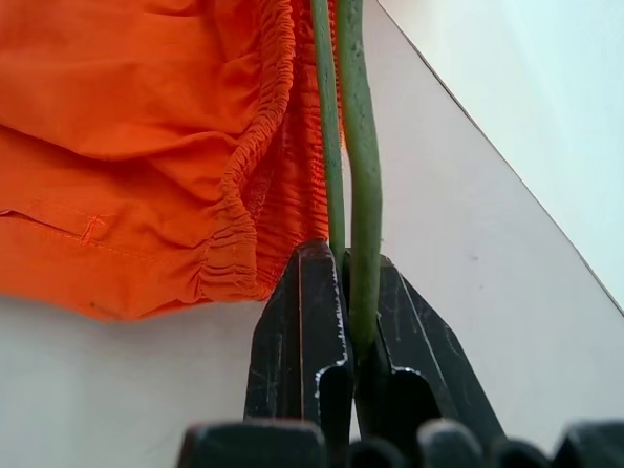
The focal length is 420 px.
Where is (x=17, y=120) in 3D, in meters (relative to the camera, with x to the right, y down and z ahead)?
(-0.096, -0.037, 0.132)

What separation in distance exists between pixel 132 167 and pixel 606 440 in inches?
5.40

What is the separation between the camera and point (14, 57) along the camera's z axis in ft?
0.464

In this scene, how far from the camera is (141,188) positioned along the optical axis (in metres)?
0.135

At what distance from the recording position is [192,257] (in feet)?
0.410

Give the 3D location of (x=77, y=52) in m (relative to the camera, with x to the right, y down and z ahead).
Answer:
(-0.086, -0.066, 0.147)

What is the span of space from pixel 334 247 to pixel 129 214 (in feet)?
0.257

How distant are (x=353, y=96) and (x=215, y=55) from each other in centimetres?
11.9

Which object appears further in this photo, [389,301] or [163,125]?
[163,125]

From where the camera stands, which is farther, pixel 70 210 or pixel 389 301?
pixel 70 210

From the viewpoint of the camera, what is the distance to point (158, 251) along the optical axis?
128mm

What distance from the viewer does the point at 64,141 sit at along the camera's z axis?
0.131 meters

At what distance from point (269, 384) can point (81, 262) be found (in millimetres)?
91

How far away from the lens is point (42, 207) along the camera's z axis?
0.124 metres

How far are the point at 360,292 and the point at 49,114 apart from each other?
0.413 feet

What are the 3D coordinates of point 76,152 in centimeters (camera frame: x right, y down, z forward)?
(-7.7, -2.7, 13.2)

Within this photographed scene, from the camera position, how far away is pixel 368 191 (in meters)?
0.060

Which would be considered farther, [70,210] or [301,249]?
[70,210]

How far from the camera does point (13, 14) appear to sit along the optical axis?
0.151 m

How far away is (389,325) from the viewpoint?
0.064m

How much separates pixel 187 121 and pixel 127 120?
20 millimetres
